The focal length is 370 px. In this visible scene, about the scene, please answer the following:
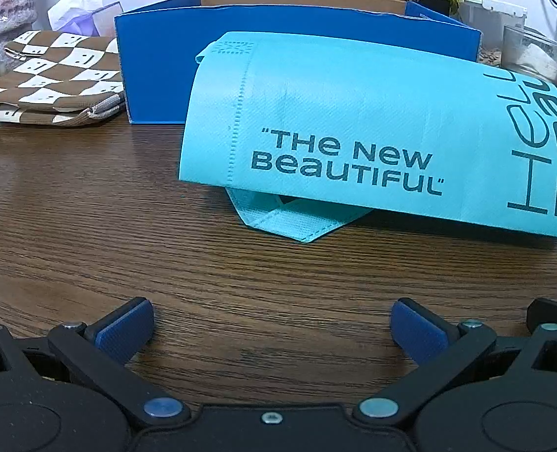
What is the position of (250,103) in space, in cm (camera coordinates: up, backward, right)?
(6.0, -17.2, -1.3)

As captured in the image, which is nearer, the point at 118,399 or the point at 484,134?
the point at 118,399

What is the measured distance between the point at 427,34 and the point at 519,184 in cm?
13.4

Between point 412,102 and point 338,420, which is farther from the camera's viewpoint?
point 412,102

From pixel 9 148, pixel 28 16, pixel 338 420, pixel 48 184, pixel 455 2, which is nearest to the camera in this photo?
pixel 338 420

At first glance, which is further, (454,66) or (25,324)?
(454,66)

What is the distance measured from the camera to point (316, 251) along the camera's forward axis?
0.622ft

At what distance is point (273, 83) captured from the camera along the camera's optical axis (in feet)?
0.564

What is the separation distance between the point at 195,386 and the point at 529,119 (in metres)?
0.216

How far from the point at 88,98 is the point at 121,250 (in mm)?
210

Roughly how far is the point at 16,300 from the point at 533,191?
28.4cm

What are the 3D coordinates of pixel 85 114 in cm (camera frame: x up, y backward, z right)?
(10.3, -29.6, -18.0)

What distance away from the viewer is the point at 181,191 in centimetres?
22.9

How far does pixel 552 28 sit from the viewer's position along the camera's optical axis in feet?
1.542

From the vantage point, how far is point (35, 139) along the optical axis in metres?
0.297

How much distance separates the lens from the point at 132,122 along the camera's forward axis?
30.8 centimetres

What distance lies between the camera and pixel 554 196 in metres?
0.163

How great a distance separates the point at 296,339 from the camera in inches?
5.87

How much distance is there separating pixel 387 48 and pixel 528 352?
0.583ft

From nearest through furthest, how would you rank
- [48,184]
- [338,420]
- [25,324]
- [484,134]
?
[338,420], [25,324], [484,134], [48,184]

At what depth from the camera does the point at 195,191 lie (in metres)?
0.229

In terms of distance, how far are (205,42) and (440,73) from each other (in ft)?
0.575

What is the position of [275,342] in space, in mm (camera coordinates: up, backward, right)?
(-48, -148, -1)
